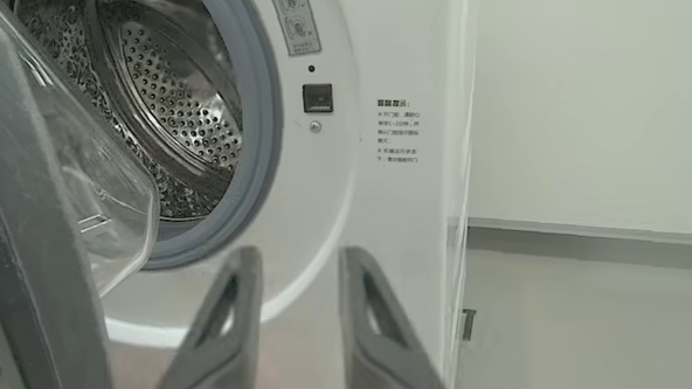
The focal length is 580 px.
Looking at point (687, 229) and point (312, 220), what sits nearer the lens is point (312, 220).
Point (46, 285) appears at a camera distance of eighteen centimetres.
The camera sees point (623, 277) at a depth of one hundred three centimetres.
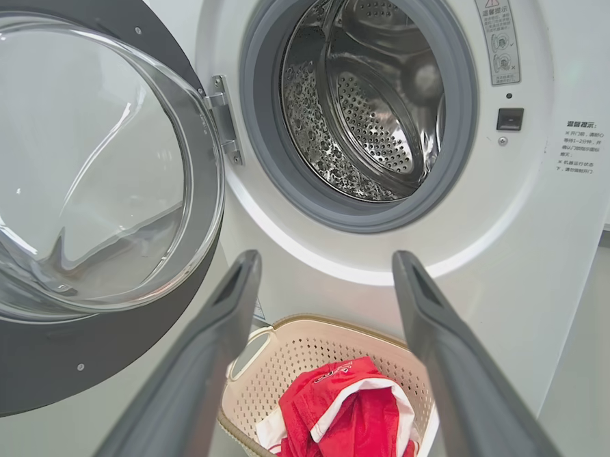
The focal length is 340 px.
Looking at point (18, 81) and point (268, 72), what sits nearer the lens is point (18, 81).
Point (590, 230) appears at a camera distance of thirty centimetres.
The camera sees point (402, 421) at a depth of forty-five centimetres.
